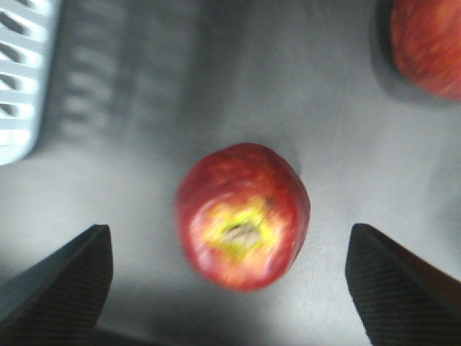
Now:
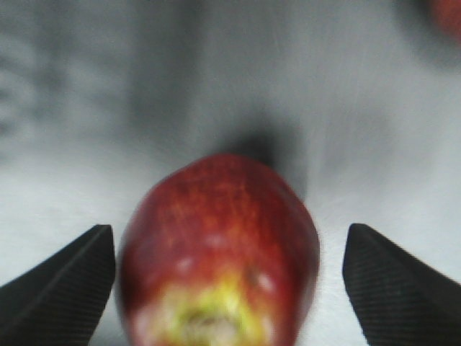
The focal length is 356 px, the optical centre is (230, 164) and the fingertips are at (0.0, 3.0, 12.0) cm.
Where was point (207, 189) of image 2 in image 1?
[242, 157]
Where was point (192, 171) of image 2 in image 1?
[229, 149]
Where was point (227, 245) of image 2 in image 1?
[256, 186]
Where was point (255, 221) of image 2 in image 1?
[272, 176]
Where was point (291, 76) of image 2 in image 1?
[296, 97]
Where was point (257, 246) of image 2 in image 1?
[274, 189]
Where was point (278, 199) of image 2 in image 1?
[285, 168]
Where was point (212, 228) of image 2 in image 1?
[246, 176]
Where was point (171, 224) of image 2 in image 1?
[220, 174]
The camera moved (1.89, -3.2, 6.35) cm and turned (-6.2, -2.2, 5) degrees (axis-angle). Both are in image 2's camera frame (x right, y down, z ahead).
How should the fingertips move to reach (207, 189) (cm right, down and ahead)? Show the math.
Same point in image 1: (242, 157)
Lens distortion: small
Corrected for the turn = (242, 157) rotated by (6.2, 2.2, -5) degrees = (254, 117)
Parallax in y = 117 − 189 = -72 px
Pixels from centre = 117 − 164 = -47 px
Depth = (focal length × move down − pixels from centre × move ahead) ÷ parallax = (356 × (-3.2) − (-47) × 6.35) ÷ (-72) = (-1139.2 − (-298.45)) ÷ (-72) = -840.75 ÷ (-72) = 11.7 cm
Right of the camera = (x − centre x) × depth ÷ focal length = (207 − 230) × 11.7 ÷ 356 = -0.8 cm
Down from the camera = (y − centre y) × depth ÷ focal length = (189 − 164) × 11.7 ÷ 356 = 0.8 cm
Offset = (right, down, depth) − fingertips = (-0.8, 0.8, 11.7) − (0.0, 3.0, 12.0) = (-0.8, -2.2, -0.3) cm
Between the fingers? no
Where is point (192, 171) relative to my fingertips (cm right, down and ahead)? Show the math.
Same point in image 1: (229, 149)
Lens distortion: small
Corrected for the turn = (229, 149) rotated by (6.2, 2.2, -5) degrees = (240, 110)
Parallax in y = 110 − 171 = -61 px
Pixels from centre = 110 − 164 = -54 px
Depth = (focal length × move down − pixels from centre × move ahead) ÷ parallax = (356 × (-3.2) − (-54) × 6.35) ÷ (-61) = (-1139.2 − (-342.9)) ÷ (-61) = -796.3 ÷ (-61) = 13.1 cm
Right of the camera = (x − centre x) × depth ÷ focal length = (192 − 230) × 13.1 ÷ 356 = -1.4 cm
Down from the camera = (y − centre y) × depth ÷ focal length = (171 − 164) × 13.1 ÷ 356 = 0.3 cm
Offset = (right, down, depth) − fingertips = (-1.4, 0.3, 13.1) − (0.0, 3.0, 12.0) = (-1.4, -2.7, 1.1) cm
Between the fingers? no
